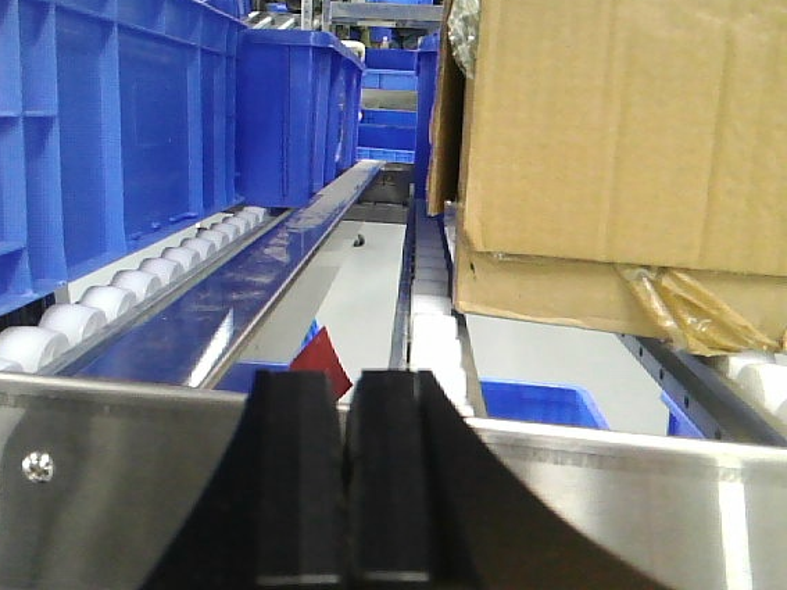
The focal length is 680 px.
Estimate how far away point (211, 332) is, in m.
0.262
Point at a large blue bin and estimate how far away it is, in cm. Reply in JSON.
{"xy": [67, 89], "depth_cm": 32.3}
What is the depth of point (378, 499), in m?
0.084
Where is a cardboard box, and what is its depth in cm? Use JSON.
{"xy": [622, 111], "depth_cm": 30.8}
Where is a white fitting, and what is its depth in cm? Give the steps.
Position in the image: (29, 346)
Opposite edges: (2, 332), (53, 357)
Size in pixels = sqrt((53 - 2)**2 + (357 - 332)**2) = 57 px
Actual size ~ 2.4 cm
Distance from the camera = focal length * actual size / size in pixels = 680 * 2.4 / 57 = 28.6 cm
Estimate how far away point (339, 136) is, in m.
0.831
